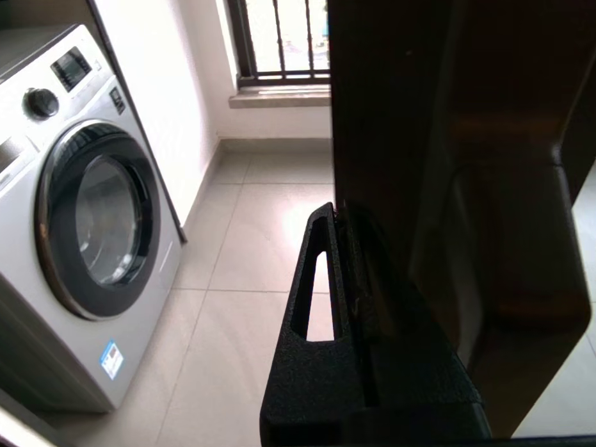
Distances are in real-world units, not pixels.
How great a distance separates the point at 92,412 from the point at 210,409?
0.334 meters

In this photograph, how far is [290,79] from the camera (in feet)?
7.005

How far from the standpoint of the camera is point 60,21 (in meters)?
1.115

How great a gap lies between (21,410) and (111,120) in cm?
69.6

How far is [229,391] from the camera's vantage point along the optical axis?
124.6 centimetres

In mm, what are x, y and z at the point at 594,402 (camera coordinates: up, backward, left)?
(-510, -1142, -843)

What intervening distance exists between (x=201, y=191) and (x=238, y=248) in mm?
376

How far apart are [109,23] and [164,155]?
0.471 meters

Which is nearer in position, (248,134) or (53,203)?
(53,203)

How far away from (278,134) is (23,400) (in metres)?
1.560

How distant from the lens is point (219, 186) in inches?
78.95

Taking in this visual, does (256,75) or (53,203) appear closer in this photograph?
(53,203)

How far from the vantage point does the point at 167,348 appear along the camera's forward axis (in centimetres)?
136.3

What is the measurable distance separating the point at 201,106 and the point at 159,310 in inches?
38.85

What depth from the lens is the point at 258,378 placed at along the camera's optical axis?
1265mm

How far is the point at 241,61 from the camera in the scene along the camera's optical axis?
203.0 centimetres

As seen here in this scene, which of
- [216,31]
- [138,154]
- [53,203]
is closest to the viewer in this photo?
[53,203]

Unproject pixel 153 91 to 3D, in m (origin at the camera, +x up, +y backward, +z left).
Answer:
(0.456, -1.436, 0.502)

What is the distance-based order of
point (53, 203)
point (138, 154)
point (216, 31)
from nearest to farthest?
point (53, 203) < point (138, 154) < point (216, 31)

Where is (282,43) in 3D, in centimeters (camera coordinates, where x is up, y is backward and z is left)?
(87.5, -200.9, 8.0)

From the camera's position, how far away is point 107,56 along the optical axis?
117.1 centimetres

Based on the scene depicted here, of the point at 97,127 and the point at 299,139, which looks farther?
the point at 299,139

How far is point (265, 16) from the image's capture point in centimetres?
191.3
